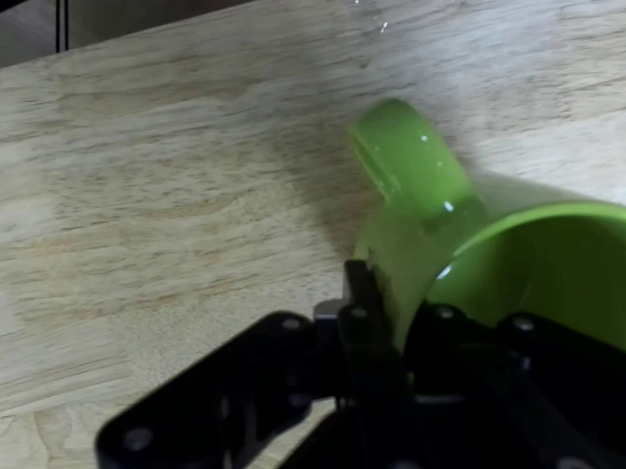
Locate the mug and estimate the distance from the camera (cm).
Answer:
[418,176], 14.9 cm

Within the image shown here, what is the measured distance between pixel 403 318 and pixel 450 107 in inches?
5.52

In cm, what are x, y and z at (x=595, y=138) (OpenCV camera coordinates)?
(13.5, -4.6, 23.6)

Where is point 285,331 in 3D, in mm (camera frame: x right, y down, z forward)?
(-7, 24, 117)

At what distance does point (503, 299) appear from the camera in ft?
0.73

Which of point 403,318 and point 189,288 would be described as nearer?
point 403,318

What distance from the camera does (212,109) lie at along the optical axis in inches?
9.39

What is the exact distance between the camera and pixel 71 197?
251mm

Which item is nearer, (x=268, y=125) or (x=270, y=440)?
(x=270, y=440)

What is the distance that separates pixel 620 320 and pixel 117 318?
0.780ft

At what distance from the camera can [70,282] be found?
10.29 inches

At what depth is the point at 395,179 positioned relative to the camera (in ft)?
0.50

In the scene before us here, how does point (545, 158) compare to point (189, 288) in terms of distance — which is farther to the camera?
point (189, 288)

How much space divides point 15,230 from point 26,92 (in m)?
0.07

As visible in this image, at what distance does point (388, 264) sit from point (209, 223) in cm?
12.2

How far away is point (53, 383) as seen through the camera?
27.6 centimetres

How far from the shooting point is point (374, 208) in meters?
0.25

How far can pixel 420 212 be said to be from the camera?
0.15 meters
